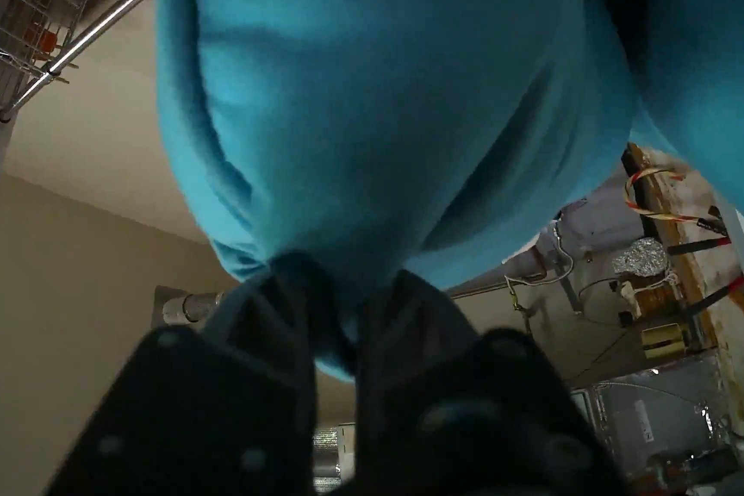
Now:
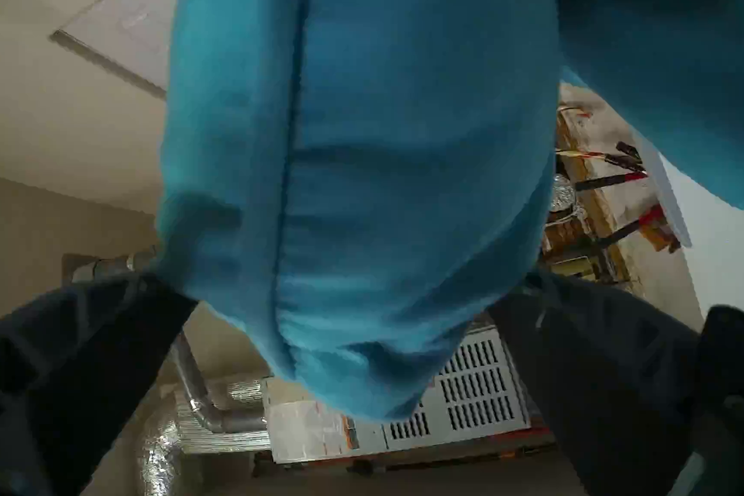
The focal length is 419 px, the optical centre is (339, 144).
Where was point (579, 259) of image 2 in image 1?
[669, 325]
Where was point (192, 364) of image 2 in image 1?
hidden
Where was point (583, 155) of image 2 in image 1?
[675, 219]
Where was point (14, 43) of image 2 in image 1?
[141, 94]
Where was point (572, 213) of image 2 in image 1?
[664, 278]
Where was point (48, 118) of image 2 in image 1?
[161, 160]
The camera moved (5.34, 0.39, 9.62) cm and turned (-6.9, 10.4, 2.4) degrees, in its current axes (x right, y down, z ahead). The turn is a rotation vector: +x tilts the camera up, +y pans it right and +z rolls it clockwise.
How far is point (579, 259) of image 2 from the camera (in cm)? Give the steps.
In image 1: (669, 325)
Lens distortion: too large to triangulate
Depth: about 152.4 cm
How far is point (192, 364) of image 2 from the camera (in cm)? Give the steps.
In image 1: hidden, so can't triangulate
Depth: about 191.8 cm
